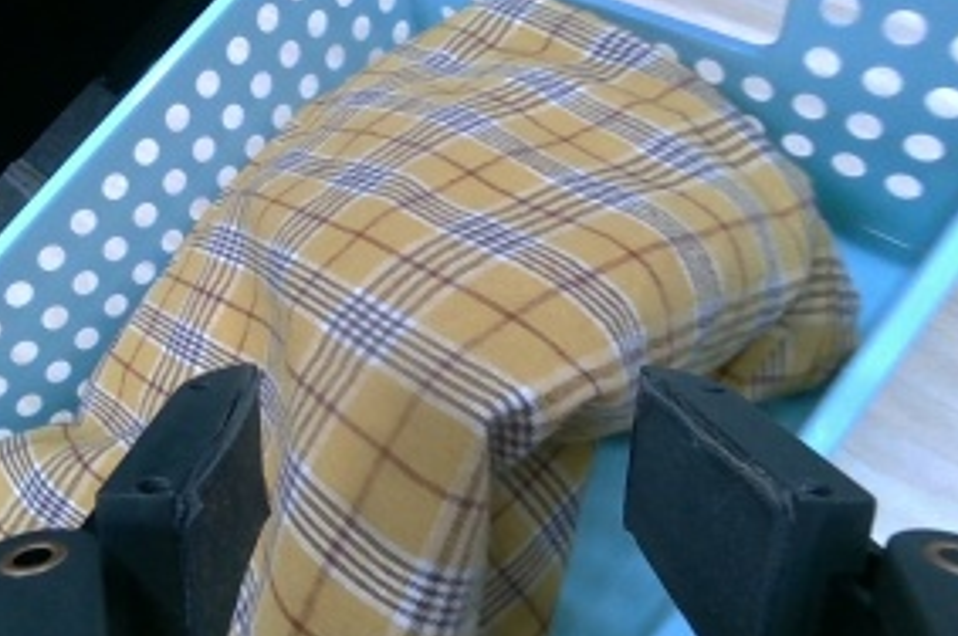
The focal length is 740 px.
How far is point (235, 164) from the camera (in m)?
0.263
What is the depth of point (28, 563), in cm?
6.8
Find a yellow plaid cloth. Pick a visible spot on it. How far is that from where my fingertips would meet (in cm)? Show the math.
Where the fingertips would meet: at (435, 425), depth ~ 11.2 cm
Yellow plaid cloth: at (475, 268), depth ~ 13.7 cm
Ahead = object depth - fingertip depth = 13.7 - 11.2 = 2.5 cm
Right of the fingertips ~ 1.0 cm
Down from the fingertips ~ -2.7 cm
Total distance = sqrt(ahead**2 + right**2 + down**2) = sqrt(2.5**2 + 1.0**2 + (-2.7)**2) = 3.8 cm
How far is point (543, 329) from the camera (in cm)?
12.1
